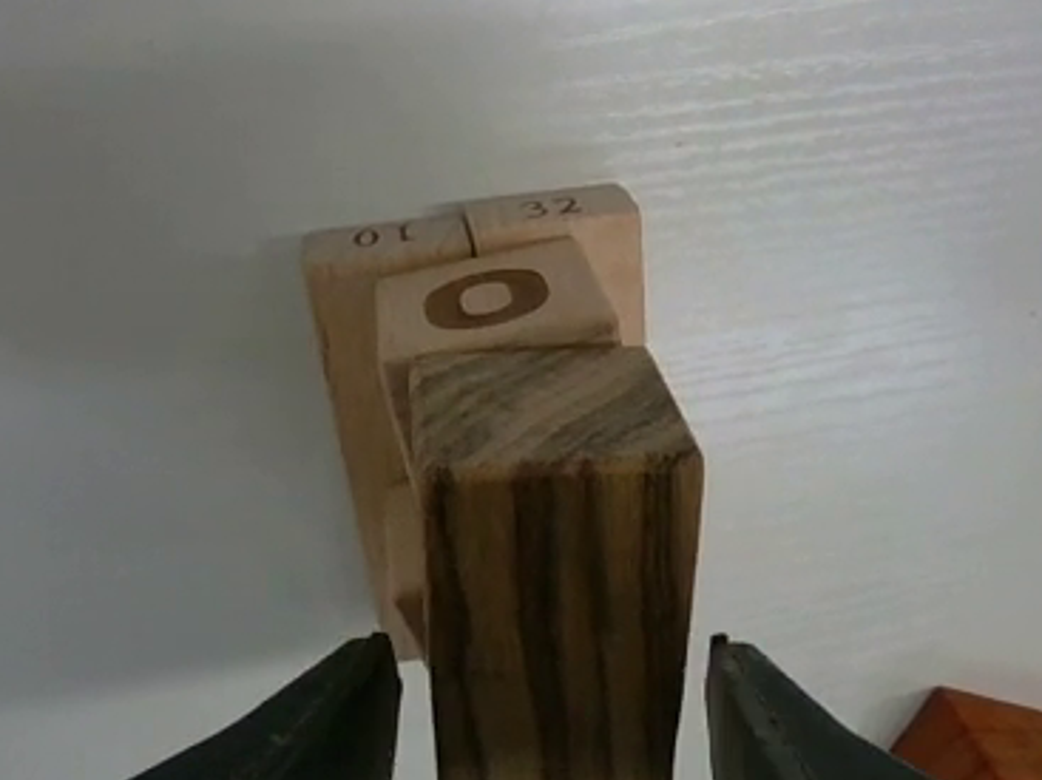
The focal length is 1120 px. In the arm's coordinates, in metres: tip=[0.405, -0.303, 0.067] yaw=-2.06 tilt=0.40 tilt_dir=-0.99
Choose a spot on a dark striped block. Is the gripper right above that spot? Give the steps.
Dark striped block: pixel (555, 636)
Where the gripper would land: (545, 658)
Gap right in the picture ≈ -0.002 m
Gap up in the picture ≈ 0.018 m
Picture right, in the arm's axes = (cos(yaw), sin(yaw)) = (cos(-2.06), sin(-2.06)) = (-0.470, -0.883)
Picture up, in the arm's axes = (-sin(yaw), cos(yaw)) = (0.883, -0.470)
Move = gap right × picture right + gap up × picture up = -0.002 × (-0.470, -0.883) + 0.018 × (0.883, -0.470) = (0.017, -0.007) m
Goal = tip + move = (0.405, -0.303) + (0.017, -0.007) = (0.422, -0.310) m
Distance to move = √(0.017² + (-0.007)²) = 0.018 m
Lined up (within 0.02 m)? 0.018 < 0.02, so yes
